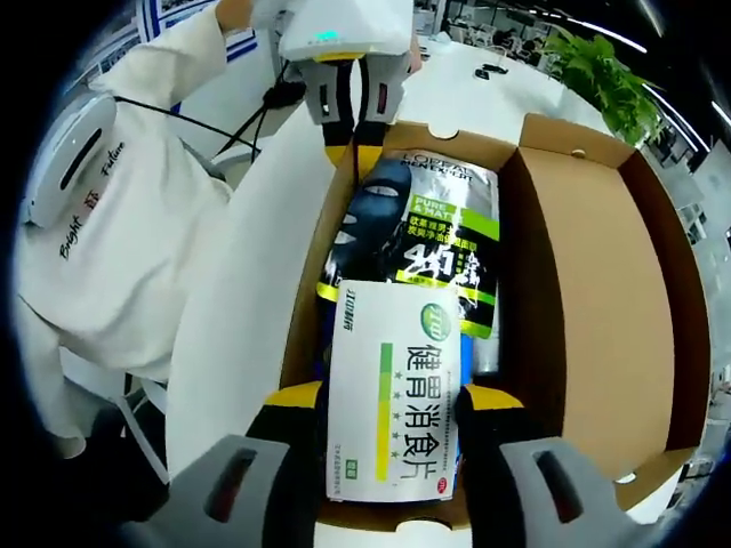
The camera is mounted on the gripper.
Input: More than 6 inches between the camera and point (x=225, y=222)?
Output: yes
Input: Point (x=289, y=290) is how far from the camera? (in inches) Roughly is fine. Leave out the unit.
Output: 8
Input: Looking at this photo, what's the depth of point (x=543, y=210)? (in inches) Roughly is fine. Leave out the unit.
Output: 6
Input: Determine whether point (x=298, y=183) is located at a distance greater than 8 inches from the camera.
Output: yes
